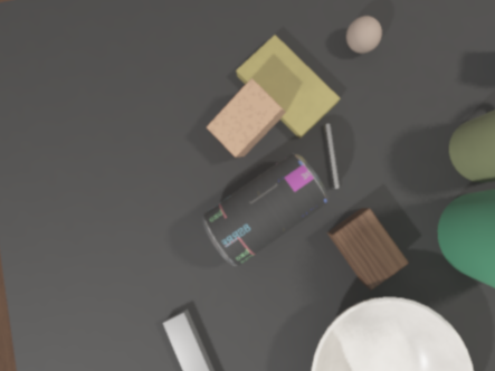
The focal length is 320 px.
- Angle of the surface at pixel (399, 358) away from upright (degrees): 90 deg
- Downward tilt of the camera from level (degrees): 85 deg
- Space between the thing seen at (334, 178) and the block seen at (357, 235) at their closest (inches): 1.3 inches
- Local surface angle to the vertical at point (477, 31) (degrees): 90 deg
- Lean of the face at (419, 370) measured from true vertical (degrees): 57 deg
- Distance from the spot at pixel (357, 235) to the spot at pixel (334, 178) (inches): 2.8 inches
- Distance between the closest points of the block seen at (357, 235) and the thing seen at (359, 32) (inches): 7.2 inches
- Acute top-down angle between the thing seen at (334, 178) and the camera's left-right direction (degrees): 83 deg
